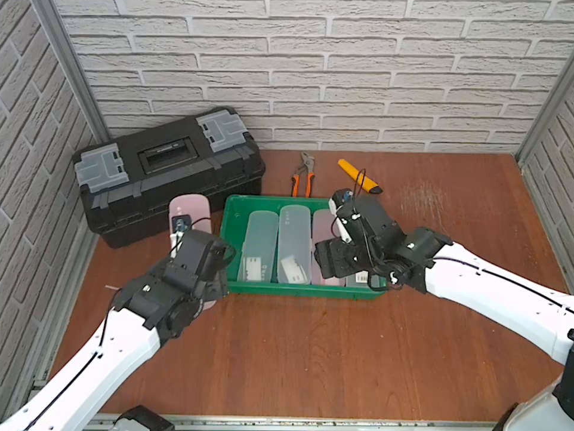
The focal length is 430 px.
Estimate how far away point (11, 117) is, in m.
0.831
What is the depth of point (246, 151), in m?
1.002
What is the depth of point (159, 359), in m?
0.869
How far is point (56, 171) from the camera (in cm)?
99.4
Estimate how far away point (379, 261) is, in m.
0.616
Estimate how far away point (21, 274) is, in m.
0.873
